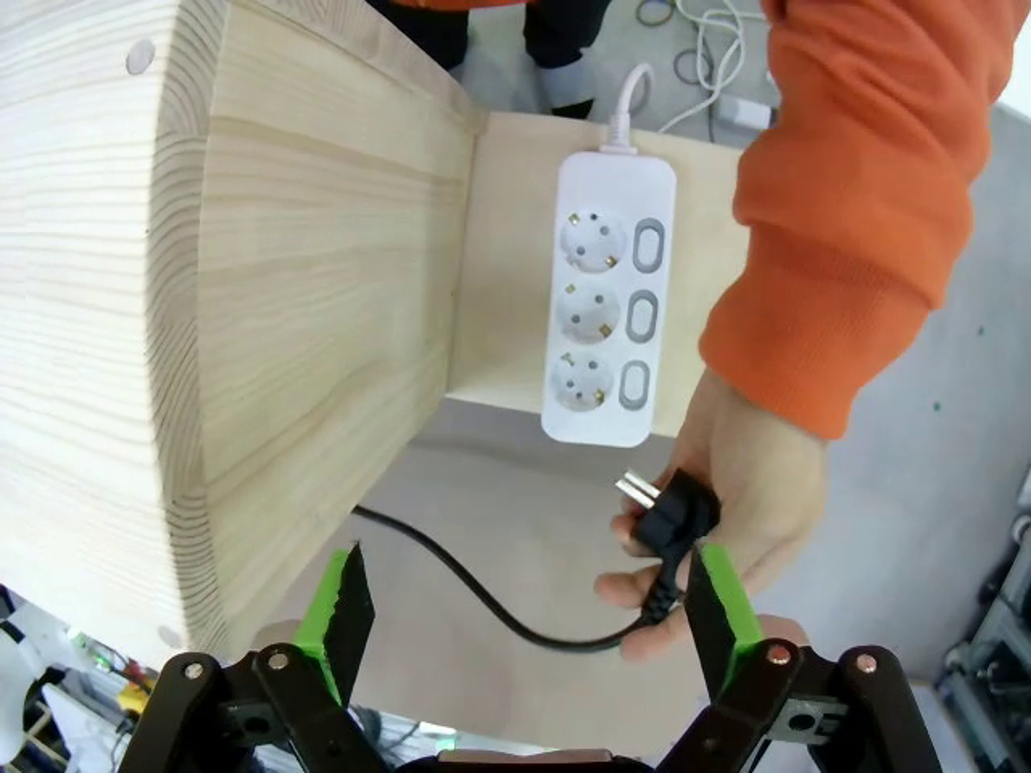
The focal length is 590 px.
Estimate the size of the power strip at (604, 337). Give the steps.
Actual span ≈ 17.6 cm
Edge pixels: (597, 443), (619, 152)
Apparent span = √((619 - 597)² + (443 - 152)²) = 292 px
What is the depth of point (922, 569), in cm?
140.0
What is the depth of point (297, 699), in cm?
8.1
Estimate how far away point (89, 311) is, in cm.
10.4
